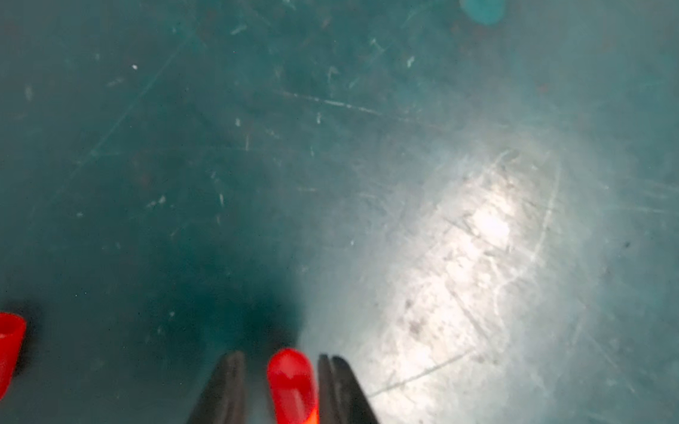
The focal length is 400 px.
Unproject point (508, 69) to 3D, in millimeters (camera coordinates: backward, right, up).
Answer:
(-112, 45, 37)

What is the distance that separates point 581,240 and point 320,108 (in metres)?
0.082

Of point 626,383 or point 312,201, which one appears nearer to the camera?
point 312,201

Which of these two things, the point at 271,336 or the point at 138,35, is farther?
the point at 271,336

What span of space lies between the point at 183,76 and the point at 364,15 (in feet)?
0.159

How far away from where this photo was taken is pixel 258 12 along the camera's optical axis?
9.4cm

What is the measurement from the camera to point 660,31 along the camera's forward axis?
12.1 cm

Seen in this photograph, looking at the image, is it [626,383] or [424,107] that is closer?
[424,107]

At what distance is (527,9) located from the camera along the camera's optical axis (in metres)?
0.110

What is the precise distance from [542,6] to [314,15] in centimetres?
6.3

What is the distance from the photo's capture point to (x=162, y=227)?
0.317 feet

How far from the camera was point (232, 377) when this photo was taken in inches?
3.60

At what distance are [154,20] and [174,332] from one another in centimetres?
7.3

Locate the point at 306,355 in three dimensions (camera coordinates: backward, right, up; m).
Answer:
(-0.111, -0.010, -0.035)

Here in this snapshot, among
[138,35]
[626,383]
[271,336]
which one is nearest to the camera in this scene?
[138,35]

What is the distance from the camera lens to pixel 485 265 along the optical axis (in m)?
0.120

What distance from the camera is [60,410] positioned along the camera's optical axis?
98 mm

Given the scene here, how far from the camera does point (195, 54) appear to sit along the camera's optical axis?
92mm

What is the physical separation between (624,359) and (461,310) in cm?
5.3

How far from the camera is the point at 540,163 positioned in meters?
0.118

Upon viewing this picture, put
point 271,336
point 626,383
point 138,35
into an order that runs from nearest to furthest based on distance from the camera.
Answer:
point 138,35, point 271,336, point 626,383

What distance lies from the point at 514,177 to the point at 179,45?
0.095 metres

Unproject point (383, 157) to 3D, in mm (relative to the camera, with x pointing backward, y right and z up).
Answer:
(-107, 11, 14)
